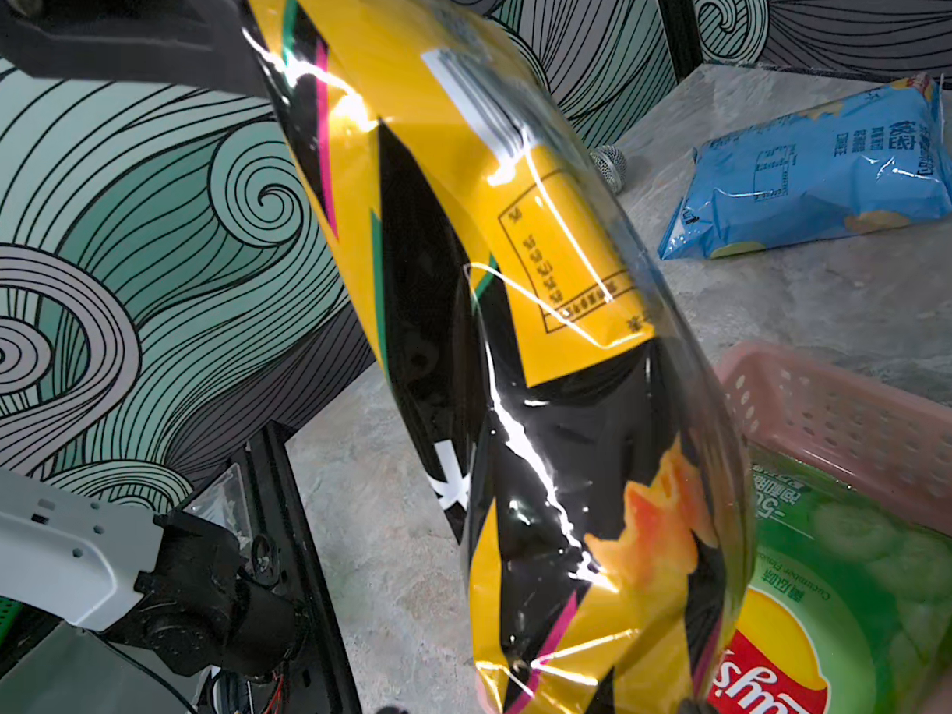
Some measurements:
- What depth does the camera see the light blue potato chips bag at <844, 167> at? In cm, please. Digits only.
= 38.2
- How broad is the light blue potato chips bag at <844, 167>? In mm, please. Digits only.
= 100
